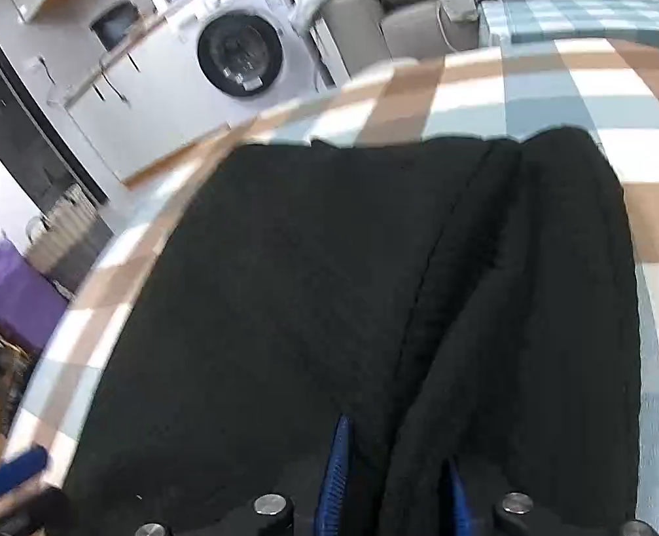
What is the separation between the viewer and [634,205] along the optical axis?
139 millimetres

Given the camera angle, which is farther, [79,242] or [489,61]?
[79,242]

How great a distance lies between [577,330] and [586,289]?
1.7 centimetres

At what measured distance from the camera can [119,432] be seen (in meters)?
0.16

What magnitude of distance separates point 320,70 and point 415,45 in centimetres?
56.2

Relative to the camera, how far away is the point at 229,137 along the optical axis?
46.7 cm

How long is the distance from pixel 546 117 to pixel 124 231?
42.6 cm

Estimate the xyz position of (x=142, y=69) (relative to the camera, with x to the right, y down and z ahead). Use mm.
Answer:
(-1113, -1178, 1933)

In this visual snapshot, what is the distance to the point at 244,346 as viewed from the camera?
0.16 m

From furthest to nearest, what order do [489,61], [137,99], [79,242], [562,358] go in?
[137,99] > [79,242] > [489,61] > [562,358]

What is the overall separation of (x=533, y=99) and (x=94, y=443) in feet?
1.12

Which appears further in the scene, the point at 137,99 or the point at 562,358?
the point at 137,99

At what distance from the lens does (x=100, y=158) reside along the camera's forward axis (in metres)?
2.56

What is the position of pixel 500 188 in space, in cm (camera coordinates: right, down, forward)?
(7.1, -3.6, 15.5)

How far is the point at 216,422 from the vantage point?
14.1cm

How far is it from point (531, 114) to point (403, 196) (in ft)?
0.42

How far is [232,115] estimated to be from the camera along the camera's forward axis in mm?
2026

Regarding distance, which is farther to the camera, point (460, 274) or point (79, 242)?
point (79, 242)

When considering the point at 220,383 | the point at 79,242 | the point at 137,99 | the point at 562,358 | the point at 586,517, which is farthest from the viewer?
the point at 137,99

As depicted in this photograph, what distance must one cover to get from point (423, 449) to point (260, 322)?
89 mm

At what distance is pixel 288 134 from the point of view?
368 mm

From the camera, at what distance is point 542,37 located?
0.67m

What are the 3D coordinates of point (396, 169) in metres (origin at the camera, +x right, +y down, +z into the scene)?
(0.033, -0.051, 0.196)
